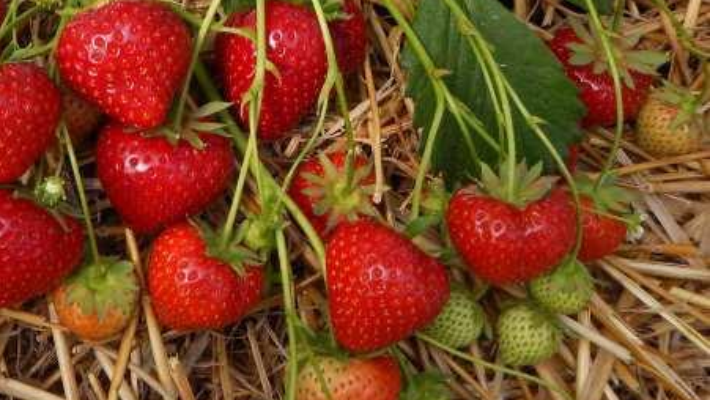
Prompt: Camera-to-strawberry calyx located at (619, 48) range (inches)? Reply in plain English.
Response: The camera is 18.1 inches from the strawberry calyx located at (619, 48).

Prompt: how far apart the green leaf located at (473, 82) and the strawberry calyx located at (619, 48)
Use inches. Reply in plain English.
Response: About 2.0 inches apart.

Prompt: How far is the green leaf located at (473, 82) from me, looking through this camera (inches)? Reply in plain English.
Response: About 17.5 inches from the camera.

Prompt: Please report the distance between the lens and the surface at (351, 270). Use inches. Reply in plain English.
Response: The depth is 16.0 inches.

